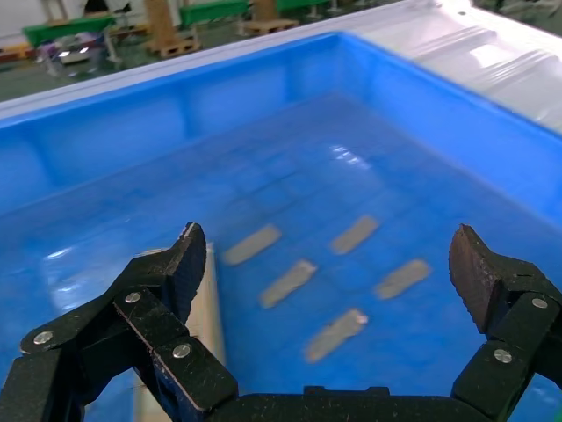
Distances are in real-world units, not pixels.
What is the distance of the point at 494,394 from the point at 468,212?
28.3 centimetres

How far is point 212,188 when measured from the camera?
36.3 centimetres

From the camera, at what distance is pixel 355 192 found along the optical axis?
0.352 meters

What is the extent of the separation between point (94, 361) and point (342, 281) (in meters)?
0.201

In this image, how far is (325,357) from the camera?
0.240 meters

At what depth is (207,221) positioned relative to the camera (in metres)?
0.333

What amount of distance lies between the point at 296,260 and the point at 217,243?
66mm

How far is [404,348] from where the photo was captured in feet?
0.789

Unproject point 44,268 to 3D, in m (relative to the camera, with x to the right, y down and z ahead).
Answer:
(-0.179, 0.044, 0.301)

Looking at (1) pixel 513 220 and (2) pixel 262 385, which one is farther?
(1) pixel 513 220

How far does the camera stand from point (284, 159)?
39.1 centimetres

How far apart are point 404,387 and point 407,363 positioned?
15 mm

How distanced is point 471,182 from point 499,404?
32.1cm

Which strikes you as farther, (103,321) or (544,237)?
(544,237)

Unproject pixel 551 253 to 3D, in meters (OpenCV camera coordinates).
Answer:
(0.219, 0.034, 0.291)

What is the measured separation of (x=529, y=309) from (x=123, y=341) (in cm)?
11.2

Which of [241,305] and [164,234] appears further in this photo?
[164,234]

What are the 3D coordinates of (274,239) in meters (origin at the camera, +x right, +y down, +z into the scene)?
(-0.005, 0.023, 0.315)

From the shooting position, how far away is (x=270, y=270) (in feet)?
0.960

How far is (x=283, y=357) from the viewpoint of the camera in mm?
242

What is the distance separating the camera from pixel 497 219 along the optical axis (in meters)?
0.320

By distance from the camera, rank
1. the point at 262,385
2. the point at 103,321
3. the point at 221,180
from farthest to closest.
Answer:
the point at 221,180
the point at 262,385
the point at 103,321

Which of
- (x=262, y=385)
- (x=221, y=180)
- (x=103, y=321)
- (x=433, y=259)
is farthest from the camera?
(x=221, y=180)
